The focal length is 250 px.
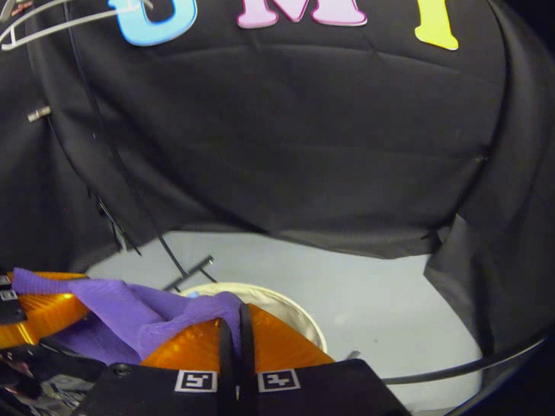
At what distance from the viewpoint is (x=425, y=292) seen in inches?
35.76

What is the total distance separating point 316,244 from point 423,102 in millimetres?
746

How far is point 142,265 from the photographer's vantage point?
1001 mm

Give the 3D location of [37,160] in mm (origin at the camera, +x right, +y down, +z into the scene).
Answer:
(-911, -200, 578)

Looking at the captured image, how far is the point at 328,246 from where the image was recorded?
3.397 feet

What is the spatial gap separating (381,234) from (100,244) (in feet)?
4.32

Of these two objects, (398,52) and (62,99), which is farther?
(62,99)

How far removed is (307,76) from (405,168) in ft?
1.45

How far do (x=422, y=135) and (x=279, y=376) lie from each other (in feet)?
2.51

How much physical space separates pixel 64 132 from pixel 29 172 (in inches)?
9.47

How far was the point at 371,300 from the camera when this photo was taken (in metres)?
0.91

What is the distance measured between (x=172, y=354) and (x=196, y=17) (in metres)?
0.75

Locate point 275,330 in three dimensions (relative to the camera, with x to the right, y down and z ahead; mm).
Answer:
(2, 73, 113)

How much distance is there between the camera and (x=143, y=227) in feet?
3.39

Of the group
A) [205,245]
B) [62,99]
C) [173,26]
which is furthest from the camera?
[205,245]

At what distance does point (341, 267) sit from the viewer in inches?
39.80

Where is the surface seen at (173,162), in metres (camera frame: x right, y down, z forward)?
(-0.360, -0.180, 0.780)

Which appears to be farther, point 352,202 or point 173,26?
point 352,202

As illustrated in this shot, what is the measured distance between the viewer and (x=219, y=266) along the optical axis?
3.275ft

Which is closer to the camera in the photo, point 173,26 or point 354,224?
point 173,26

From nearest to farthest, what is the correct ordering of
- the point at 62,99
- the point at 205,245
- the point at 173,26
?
1. the point at 173,26
2. the point at 62,99
3. the point at 205,245

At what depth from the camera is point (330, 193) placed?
81.8 cm

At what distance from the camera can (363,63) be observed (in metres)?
0.50
